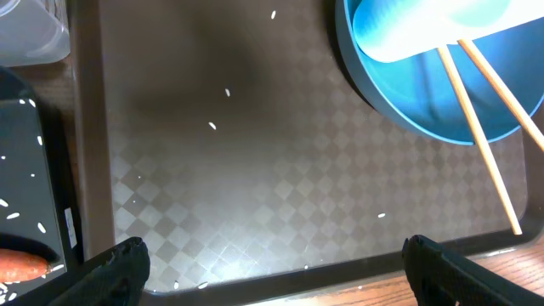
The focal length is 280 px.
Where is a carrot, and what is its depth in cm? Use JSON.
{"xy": [23, 266], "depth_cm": 15.8}
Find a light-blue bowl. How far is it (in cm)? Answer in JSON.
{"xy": [405, 86], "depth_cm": 24.5}
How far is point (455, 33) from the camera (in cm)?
17.0
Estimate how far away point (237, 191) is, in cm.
20.7
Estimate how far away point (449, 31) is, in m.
0.17
